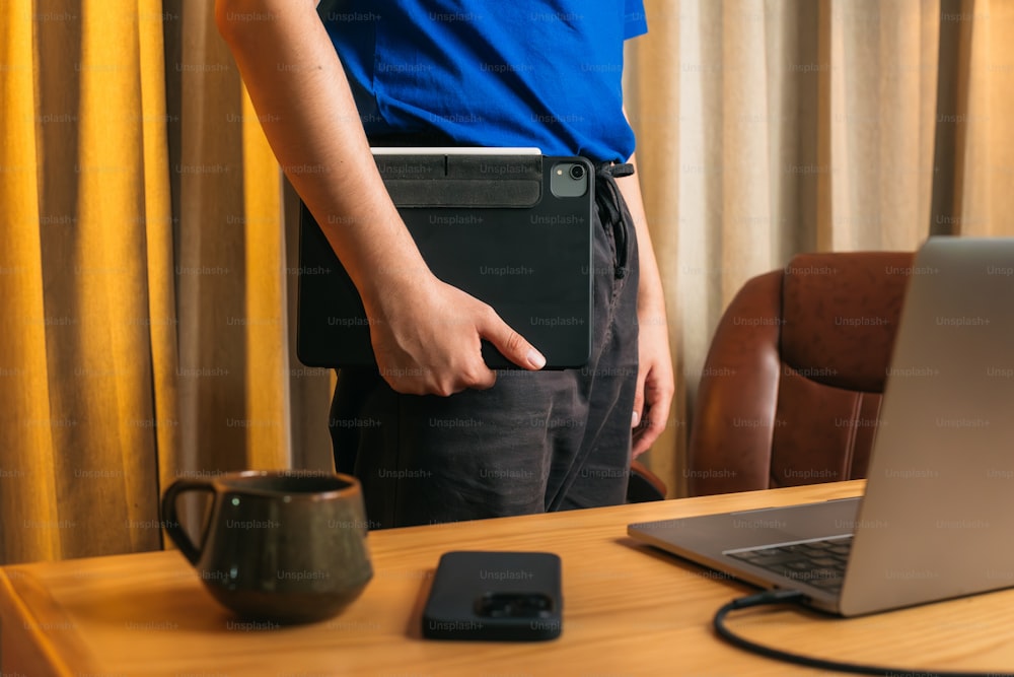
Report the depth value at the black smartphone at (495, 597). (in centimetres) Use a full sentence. The estimated depth of the black smartphone at (495, 597) from the camera is 83.6 cm.
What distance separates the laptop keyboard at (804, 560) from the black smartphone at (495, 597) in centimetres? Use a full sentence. The Euclidean distance from the laptop keyboard at (804, 560) to the black smartphone at (495, 597) measures 21.5 cm.
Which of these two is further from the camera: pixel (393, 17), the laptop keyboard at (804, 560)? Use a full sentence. In terms of distance to the camera, between pixel (393, 17) and the laptop keyboard at (804, 560) the larger belongs to pixel (393, 17).
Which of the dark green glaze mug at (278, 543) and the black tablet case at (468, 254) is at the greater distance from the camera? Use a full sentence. Of the dark green glaze mug at (278, 543) and the black tablet case at (468, 254), the more remote from the camera is the black tablet case.
